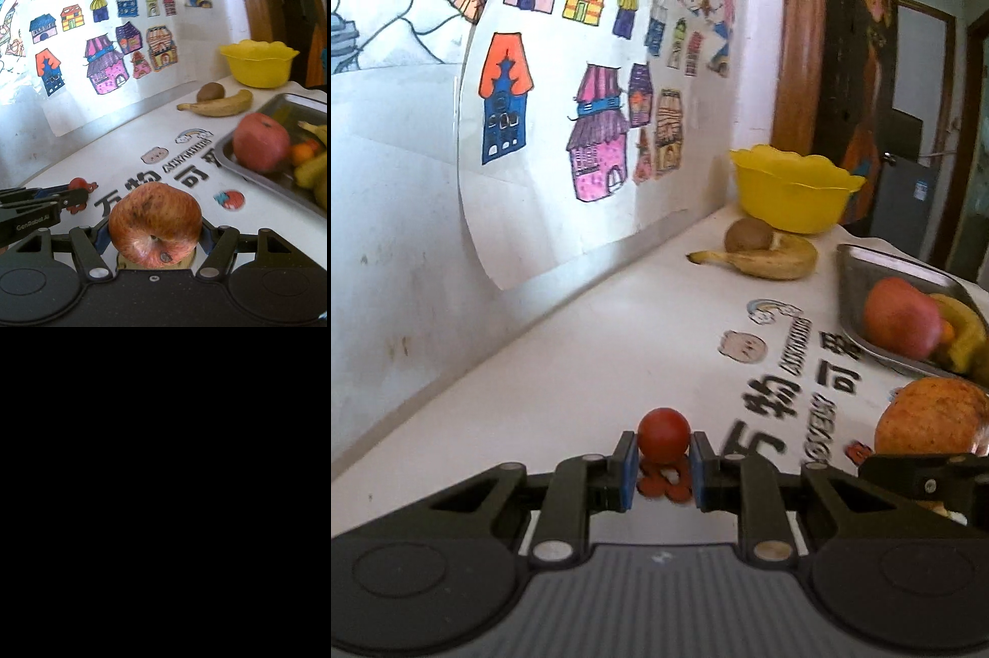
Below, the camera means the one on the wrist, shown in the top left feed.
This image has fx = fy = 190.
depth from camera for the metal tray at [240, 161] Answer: Approximately 20.3 cm.
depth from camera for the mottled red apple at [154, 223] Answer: Approximately 9.4 cm.
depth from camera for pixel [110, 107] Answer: Approximately 33.1 cm.
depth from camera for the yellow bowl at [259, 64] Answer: Approximately 33.9 cm.
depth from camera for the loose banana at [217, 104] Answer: Approximately 30.8 cm.
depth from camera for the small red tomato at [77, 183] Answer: Approximately 21.4 cm.
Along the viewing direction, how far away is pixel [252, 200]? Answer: Approximately 17.3 cm.
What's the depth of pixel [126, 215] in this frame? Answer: Approximately 9.8 cm.
